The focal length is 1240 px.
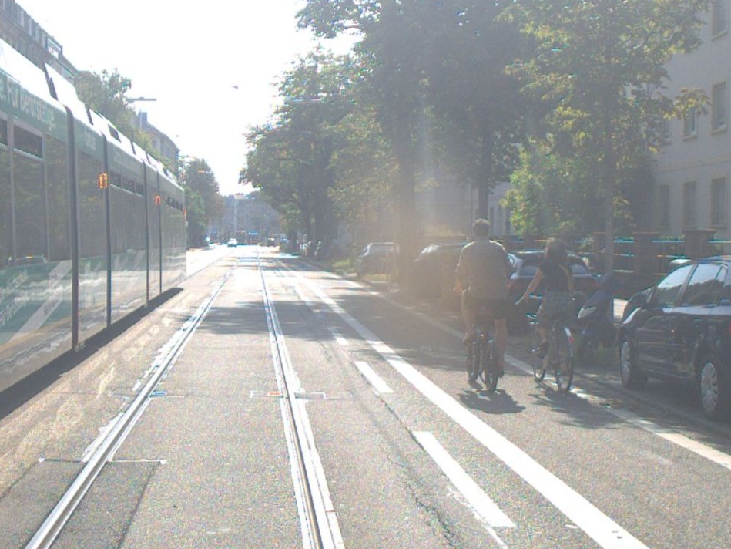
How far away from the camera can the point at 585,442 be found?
34.4 feet

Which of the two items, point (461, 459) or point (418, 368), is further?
point (418, 368)

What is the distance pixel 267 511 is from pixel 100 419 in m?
3.81

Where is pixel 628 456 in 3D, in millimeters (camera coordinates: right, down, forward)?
(2004, 1318, 9728)

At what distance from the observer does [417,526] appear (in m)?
6.83

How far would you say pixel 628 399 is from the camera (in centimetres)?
1398

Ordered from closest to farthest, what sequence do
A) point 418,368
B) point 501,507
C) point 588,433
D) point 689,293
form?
point 501,507 → point 588,433 → point 689,293 → point 418,368

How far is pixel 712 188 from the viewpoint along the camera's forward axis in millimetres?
42404

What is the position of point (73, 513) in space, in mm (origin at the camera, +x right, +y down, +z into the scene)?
(-1671, 1303, 7072)

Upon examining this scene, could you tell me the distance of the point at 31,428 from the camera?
1001cm

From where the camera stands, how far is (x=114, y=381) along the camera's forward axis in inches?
536

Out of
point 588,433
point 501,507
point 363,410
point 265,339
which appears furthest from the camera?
point 265,339

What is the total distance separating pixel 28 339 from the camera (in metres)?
11.2

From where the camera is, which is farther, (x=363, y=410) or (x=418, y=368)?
(x=418, y=368)

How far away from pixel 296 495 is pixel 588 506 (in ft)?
5.80

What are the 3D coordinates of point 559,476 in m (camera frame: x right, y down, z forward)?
(1.34, 1.32, 8.77)

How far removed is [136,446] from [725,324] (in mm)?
5732

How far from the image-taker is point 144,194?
24.2 m

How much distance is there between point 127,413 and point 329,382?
3088 mm

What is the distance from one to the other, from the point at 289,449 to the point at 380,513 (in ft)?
7.28

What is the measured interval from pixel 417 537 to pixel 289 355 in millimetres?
10680

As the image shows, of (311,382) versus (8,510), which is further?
(311,382)

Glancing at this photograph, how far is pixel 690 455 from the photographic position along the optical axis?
10.1 m
